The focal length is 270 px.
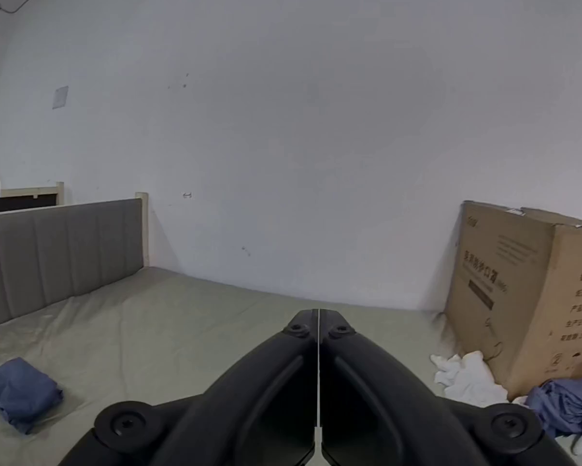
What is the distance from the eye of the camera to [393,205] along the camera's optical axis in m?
1.072

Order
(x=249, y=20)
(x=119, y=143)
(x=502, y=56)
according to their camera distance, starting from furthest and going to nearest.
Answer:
(x=119, y=143) > (x=249, y=20) > (x=502, y=56)

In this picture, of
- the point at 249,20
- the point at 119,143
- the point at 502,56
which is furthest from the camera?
the point at 119,143

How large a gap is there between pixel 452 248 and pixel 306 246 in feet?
2.085

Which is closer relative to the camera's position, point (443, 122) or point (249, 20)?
point (443, 122)

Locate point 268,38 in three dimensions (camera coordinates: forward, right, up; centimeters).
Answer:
(105.3, -12.6, 88.5)

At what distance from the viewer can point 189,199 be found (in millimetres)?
1288

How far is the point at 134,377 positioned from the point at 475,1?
76.29 inches

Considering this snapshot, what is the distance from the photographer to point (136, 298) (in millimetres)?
1016

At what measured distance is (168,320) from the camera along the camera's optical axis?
902 millimetres

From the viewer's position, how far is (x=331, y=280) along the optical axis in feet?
3.913

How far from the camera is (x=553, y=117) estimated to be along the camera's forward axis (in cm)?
79.2

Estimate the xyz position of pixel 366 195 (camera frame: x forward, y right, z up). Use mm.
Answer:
(1091, 309, 152)

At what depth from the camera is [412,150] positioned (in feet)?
3.310

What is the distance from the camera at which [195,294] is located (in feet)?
3.720

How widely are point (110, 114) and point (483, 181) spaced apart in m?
2.015

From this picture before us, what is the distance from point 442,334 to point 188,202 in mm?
1259

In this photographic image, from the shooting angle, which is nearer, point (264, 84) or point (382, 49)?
point (382, 49)

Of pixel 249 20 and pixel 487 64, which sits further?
pixel 249 20

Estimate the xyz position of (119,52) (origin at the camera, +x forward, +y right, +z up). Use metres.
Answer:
(1.259, -1.121, 1.071)

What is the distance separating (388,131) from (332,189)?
338 millimetres

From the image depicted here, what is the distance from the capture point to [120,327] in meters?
0.788

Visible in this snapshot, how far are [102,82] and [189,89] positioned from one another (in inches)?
29.72
